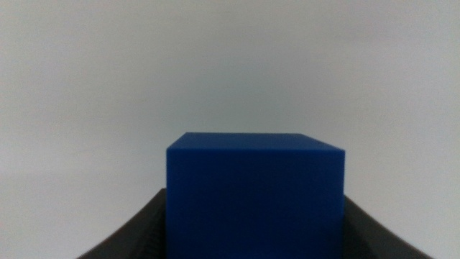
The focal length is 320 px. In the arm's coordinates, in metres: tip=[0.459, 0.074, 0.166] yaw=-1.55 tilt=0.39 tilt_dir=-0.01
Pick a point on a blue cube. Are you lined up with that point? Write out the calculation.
Blue cube: pixel (256, 194)
Spot straight below the gripper: (248, 215)
Offset right in the picture ≈ 0.002 m
Offset up in the picture ≈ 0.008 m
Picture right, in the arm's axes = (cos(yaw), sin(yaw)) = (cos(-1.55), sin(-1.55)) = (0.021, -1.000)
Picture up, in the arm's axes = (-sin(yaw), cos(yaw)) = (1.000, 0.021)
Move = offset right × picture right + offset up × picture up = 0.002 × (0.021, -1.000) + 0.008 × (1.000, 0.021) = (0.008, -0.002) m
New position = tip + move = (0.459, 0.074) + (0.008, -0.002) = (0.467, 0.072) m
Length of the move = √(0.008² + (-0.002)²) = 0.008 m
Lined up (within 0.02 m)? 0.008 < 0.02, so yes
